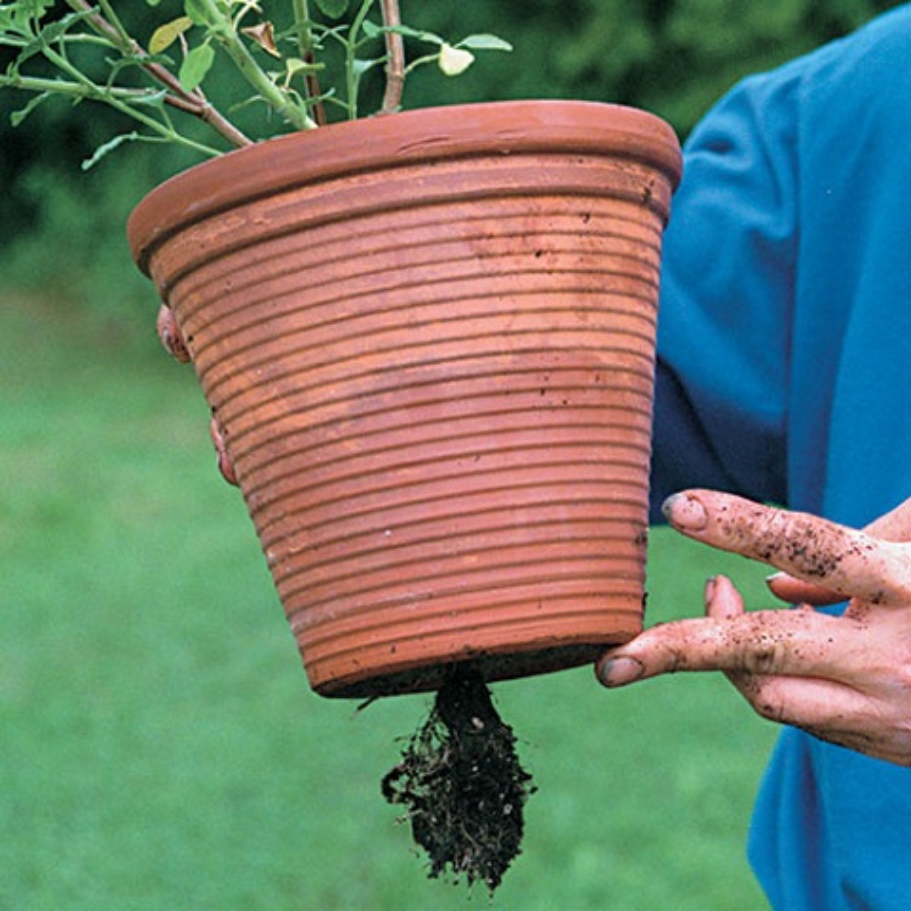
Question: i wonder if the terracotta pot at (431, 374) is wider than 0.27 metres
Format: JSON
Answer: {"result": false}

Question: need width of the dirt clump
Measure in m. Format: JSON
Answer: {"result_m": 0.055}

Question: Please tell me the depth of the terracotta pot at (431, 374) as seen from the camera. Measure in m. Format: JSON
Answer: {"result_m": 0.984}

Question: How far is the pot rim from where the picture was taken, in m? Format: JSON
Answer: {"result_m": 0.978}

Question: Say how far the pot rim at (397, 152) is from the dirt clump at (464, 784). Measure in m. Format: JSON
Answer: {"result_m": 0.241}

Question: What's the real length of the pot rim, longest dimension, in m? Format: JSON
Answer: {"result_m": 0.189}

